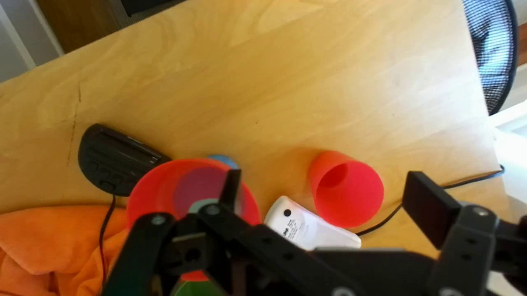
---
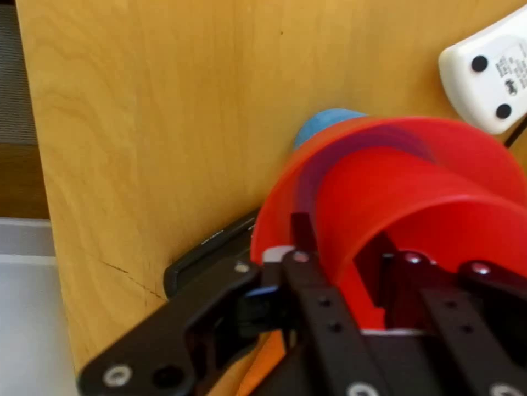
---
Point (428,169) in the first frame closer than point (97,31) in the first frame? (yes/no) yes
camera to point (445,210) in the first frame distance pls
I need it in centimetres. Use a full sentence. Point (445,210) in the first frame sits 12.5 cm from the camera.
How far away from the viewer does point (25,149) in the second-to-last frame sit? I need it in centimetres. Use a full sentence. The camera sees point (25,149) in the second-to-last frame at a depth of 38.3 cm.
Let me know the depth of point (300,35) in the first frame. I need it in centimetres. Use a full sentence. The z-distance from the camera to point (300,35) in the first frame is 36.5 cm.
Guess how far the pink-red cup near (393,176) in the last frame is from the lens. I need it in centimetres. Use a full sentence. The pink-red cup near (393,176) in the last frame sits 15.0 cm from the camera.
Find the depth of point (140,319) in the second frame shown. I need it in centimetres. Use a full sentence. Relative to the camera, point (140,319) in the second frame shown sits at a depth of 35.0 cm.
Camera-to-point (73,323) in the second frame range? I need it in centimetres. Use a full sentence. The range from the camera to point (73,323) in the second frame is 34.8 cm.
